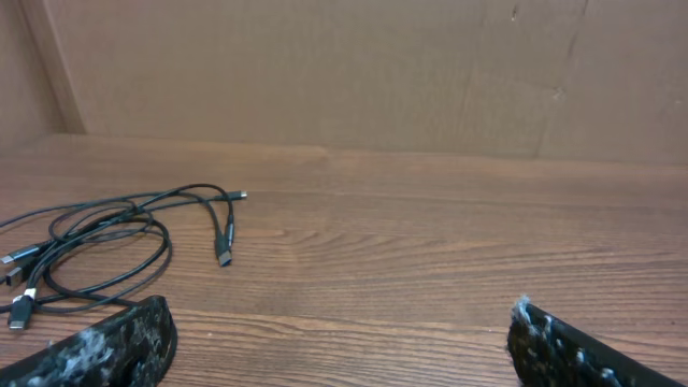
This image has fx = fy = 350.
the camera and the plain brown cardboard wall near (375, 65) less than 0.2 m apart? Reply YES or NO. NO.
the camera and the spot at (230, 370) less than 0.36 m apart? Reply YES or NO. YES.
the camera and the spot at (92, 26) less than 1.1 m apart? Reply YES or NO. YES.
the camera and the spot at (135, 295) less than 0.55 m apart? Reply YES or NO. YES.
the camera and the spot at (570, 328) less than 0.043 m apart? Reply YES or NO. NO.
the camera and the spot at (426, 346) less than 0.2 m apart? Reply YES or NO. NO.
